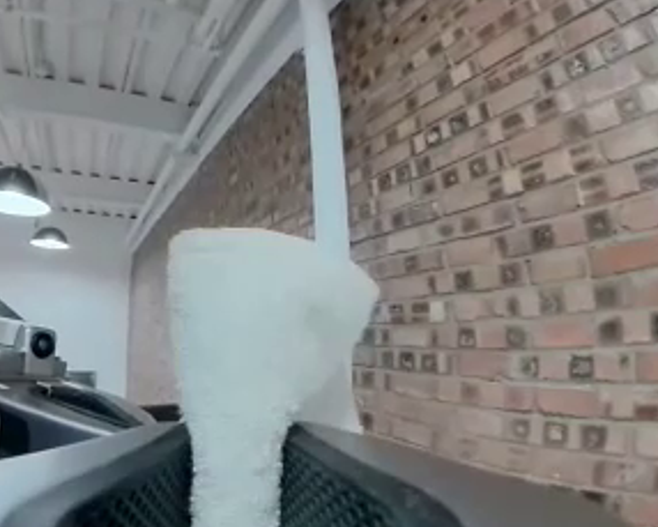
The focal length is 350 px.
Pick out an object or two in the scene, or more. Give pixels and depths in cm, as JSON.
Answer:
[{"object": "cloth", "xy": [245, 436], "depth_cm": 9.4}]

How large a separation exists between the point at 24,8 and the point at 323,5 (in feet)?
5.668

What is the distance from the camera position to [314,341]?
107 mm

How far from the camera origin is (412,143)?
924 millimetres

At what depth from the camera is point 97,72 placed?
1.784 m

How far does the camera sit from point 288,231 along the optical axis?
1378 mm

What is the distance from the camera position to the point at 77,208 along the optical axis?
3.568 meters

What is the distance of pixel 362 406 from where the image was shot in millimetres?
992

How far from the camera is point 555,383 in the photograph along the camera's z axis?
60.9 centimetres

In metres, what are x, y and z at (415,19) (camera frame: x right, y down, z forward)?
(0.284, -0.712, 0.908)

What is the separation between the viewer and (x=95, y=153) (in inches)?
105.00

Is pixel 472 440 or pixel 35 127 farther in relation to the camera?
pixel 35 127

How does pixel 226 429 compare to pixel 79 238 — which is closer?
pixel 226 429

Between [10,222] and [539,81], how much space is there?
187.67 inches

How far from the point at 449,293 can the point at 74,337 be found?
4.361 meters

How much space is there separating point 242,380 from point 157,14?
2.206 metres

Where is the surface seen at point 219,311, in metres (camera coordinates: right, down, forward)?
(-0.032, 0.014, 0.097)

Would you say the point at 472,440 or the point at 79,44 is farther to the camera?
the point at 79,44
